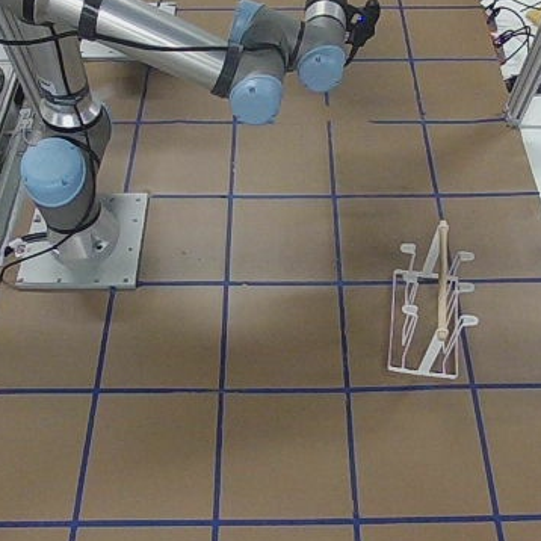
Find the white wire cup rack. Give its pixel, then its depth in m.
(423, 301), 1.152 m
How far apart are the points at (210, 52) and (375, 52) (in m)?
0.926
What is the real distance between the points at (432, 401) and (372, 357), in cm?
14.0
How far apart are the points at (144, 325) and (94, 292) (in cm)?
13.9
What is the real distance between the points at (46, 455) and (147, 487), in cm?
19.6
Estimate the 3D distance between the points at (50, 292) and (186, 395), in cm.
38.2
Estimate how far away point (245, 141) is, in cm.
138.6
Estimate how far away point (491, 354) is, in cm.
109.2
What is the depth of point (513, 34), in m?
1.682
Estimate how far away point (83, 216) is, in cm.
110.4
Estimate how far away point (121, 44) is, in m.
0.772
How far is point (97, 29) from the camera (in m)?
0.754
